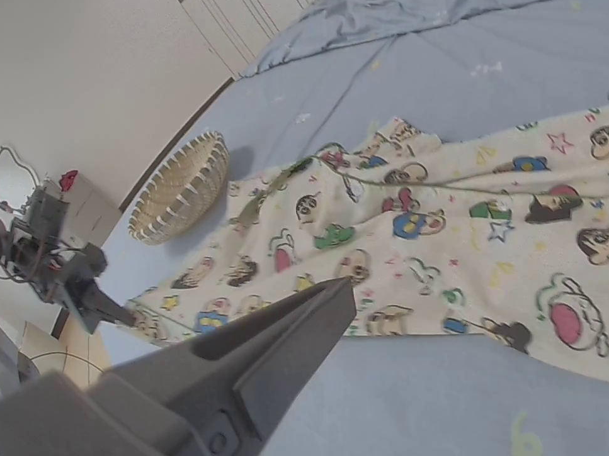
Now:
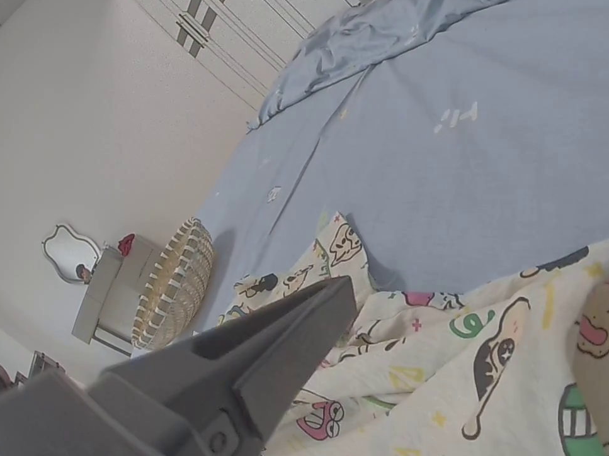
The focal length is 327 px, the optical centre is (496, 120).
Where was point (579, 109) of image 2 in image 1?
[566, 68]
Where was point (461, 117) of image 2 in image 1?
[490, 69]
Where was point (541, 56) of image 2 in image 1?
[544, 42]
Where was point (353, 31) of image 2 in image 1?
[381, 5]
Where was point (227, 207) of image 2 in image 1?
[234, 133]
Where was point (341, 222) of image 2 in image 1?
[399, 122]
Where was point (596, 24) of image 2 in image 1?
[579, 30]
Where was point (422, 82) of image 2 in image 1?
[453, 48]
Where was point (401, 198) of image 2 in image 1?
[449, 108]
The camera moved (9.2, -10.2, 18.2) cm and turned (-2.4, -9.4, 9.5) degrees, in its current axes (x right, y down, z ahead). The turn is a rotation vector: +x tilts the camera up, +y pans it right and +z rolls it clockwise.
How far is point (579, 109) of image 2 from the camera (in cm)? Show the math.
In image 1: (566, 68)
Lens distortion: small
With the camera's turn undone = (566, 68) rotated by (2.4, 9.4, -9.5) degrees = (614, 35)
Shift in y = 35 - 109 = -74 px
Pixels from centre = 35 - 120 = -85 px
Depth = (focal length × move down - pixels from centre × move ahead) / shift = (327 × (-10.2) - (-85) × 18.2) / (-74) = (-3335.4 - (-1547)) / (-74) = -1788.4 / (-74) = 24.2 cm
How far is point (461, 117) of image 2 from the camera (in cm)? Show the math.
In image 1: (490, 69)
Lens distortion: small
With the camera's turn undone = (490, 69) rotated by (2.4, 9.4, -9.5) degrees = (534, 52)
Shift in x = 534 - 461 = 73 px
Pixels from centre = 534 - 496 = 38 px
Depth = (focal length × move right - pixels from centre × move ahead) / shift = (327 × 9.2 - 38 × 18.2) / 73 = (3008.4 - 691.6) / 73 = 2316.8 / 73 = 31.7 cm
